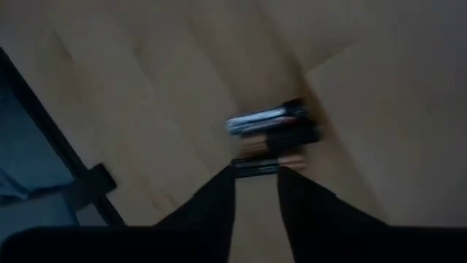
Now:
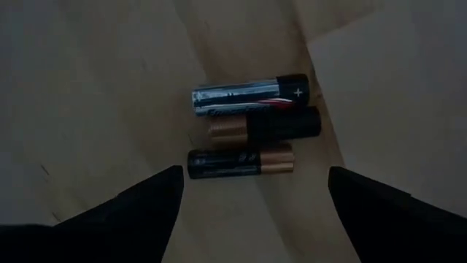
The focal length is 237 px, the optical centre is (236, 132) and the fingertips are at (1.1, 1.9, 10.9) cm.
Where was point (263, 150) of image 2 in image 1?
[280, 155]
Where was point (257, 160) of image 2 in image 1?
[276, 162]
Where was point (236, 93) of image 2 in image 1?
[257, 117]
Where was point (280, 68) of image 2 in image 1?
[286, 95]
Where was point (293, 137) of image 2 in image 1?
[300, 143]
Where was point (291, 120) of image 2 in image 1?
[295, 131]
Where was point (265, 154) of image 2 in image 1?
[281, 158]
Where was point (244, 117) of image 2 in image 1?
[264, 133]
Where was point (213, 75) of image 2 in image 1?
[241, 107]
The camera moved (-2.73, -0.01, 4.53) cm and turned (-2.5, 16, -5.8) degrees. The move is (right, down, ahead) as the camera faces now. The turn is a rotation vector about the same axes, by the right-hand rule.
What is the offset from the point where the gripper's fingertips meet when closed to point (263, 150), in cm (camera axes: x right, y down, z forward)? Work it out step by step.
Match in image 1: (280, 155)
Lens distortion: small
With the camera's turn undone = (280, 155) rotated by (2.5, -16, 5.8) degrees = (211, 145)
Shift in x = 211 - 263 = -52 px
Pixels from centre = 211 - 236 = -25 px
Depth = (focal length * move right - pixels from centre * move ahead) / shift = (237 * (-2.73) - (-25) * 4.53) / (-52) = (-647.01 - (-113.25)) / (-52) = -533.76 / (-52) = 10.3 cm
Right of the camera = (x - centre x) * depth / focal length = (263 - 236) * 10.3 / 237 = 1.2 cm
Down from the camera = (y - centre y) * depth / focal length = (150 - 132) * 10.3 / 237 = 0.8 cm
Offset = (right, down, depth) - fingertips = (1.2, 0.8, 10.3) - (1.1, 1.9, 10.9) = (0.1, -1.1, -0.6) cm
Between the fingers? maybe
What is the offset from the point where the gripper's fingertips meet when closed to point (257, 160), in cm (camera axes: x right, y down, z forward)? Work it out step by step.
Match in image 1: (276, 162)
Lens distortion: small
With the camera's turn undone = (276, 162) rotated by (2.5, -16, 5.8) degrees = (207, 152)
Shift in x = 207 - 257 = -50 px
Pixels from centre = 207 - 236 = -29 px
Depth = (focal length * move right - pixels from centre * move ahead) / shift = (237 * (-2.73) - (-29) * 4.53) / (-50) = (-647.01 - (-131.37)) / (-50) = -515.64 / (-50) = 10.3 cm
Right of the camera = (x - centre x) * depth / focal length = (257 - 236) * 10.3 / 237 = 0.9 cm
Down from the camera = (y - centre y) * depth / focal length = (160 - 132) * 10.3 / 237 = 1.2 cm
Offset = (right, down, depth) - fingertips = (0.9, 1.2, 10.3) - (1.1, 1.9, 10.9) = (-0.2, -0.7, -0.6) cm
Between the fingers? yes
